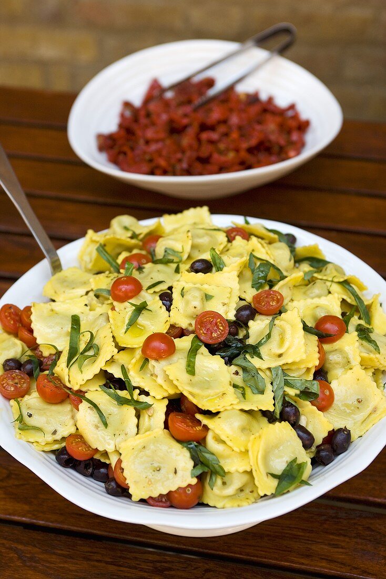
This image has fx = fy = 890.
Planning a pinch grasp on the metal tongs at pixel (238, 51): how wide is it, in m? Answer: 0.029 meters
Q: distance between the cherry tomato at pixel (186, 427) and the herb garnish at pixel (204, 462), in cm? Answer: 2.6 centimeters
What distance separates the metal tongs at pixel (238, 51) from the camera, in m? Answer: 0.958 meters
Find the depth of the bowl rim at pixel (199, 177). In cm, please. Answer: 80.5 centimeters
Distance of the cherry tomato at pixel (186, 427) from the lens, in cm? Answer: 60.0 centimeters
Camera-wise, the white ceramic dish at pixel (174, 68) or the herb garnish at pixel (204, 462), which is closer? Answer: the herb garnish
